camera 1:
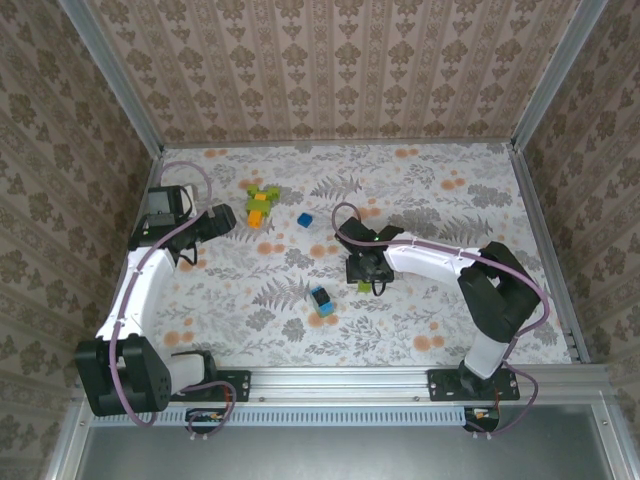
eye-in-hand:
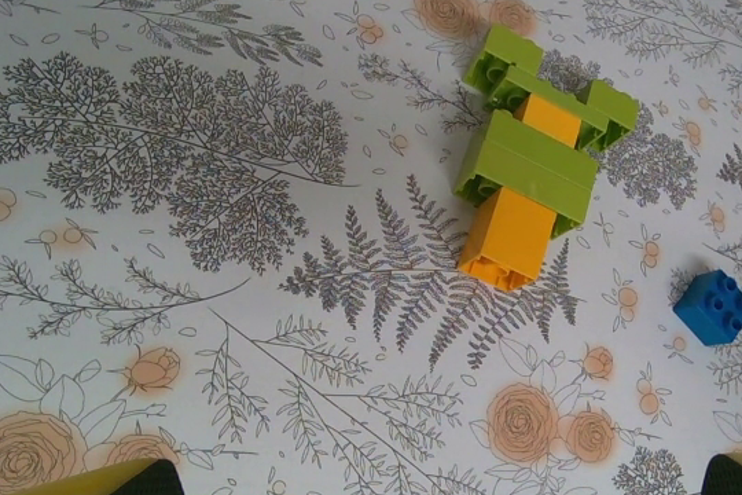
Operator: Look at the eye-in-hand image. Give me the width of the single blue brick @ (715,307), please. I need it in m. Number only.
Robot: 0.038
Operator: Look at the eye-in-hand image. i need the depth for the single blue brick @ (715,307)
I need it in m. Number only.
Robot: 0.309
